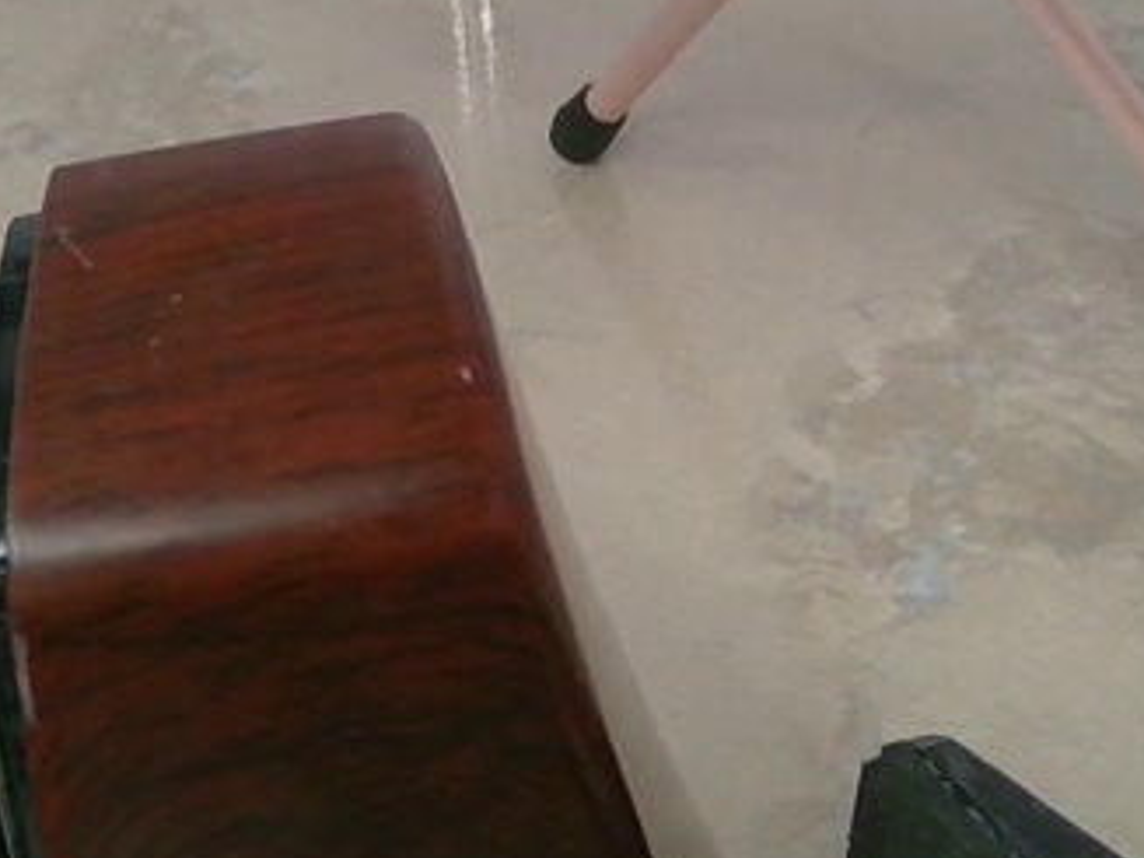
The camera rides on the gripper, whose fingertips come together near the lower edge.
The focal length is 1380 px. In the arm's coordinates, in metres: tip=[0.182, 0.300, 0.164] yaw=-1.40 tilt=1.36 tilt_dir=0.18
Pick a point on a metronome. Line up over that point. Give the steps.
Metronome: pixel (260, 562)
Where the gripper would land: (443, 819)
Error right in the image ~ -0.005 m
Error up in the image ~ -0.011 m (measured in the arm's xy plane; from this camera angle, the point appears above the landing spot)
Image right, in the arm's axes = (cos(yaw), sin(yaw)) = (cos(-1.40), sin(-1.40)) = (0.170, -0.985)
Image up, in the arm's axes = (-sin(yaw), cos(yaw)) = (0.985, 0.170)
Move = error right * image right + error up * image up = -0.005 * (0.170, -0.985) + (-0.011) * (0.985, 0.170) = (-0.012, 0.003) m
New position = tip + move = (0.182, 0.300) + (-0.012, 0.003) = (0.170, 0.303) m
Distance to move = sqrt((-0.012)**2 + 0.003**2) = 0.012 m
Lined up already (within 0.02 m)? 0.012 < 0.02, so yes
